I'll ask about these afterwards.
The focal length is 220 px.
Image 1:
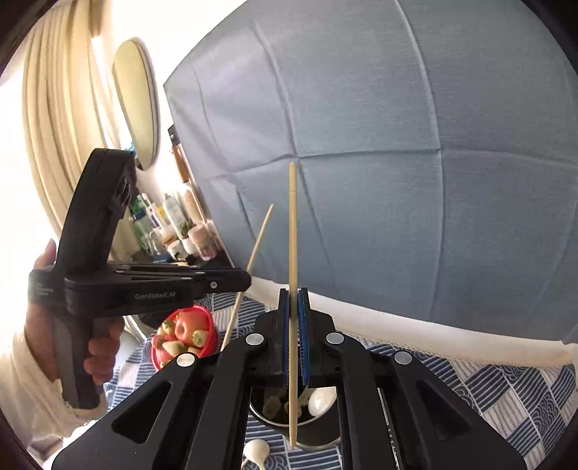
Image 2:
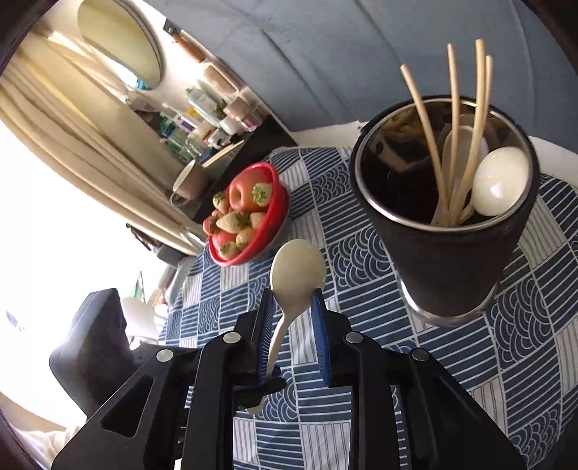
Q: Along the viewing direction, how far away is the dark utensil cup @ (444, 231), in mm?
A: 66 mm
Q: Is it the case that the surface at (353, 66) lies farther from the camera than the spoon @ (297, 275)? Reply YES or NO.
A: YES
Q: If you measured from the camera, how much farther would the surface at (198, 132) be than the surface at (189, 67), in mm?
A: 246 mm
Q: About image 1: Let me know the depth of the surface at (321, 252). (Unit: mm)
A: 408 mm
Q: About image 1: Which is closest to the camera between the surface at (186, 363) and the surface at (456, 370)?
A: the surface at (186, 363)
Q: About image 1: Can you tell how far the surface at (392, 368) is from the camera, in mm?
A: 61 mm
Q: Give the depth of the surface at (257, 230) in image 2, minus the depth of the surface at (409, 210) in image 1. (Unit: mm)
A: 43 mm
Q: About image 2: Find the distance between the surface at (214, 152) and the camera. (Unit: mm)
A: 664 mm
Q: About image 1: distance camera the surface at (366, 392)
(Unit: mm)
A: 51 mm
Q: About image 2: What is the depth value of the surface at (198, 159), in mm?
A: 730 mm
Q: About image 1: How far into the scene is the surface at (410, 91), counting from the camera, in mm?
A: 177 mm
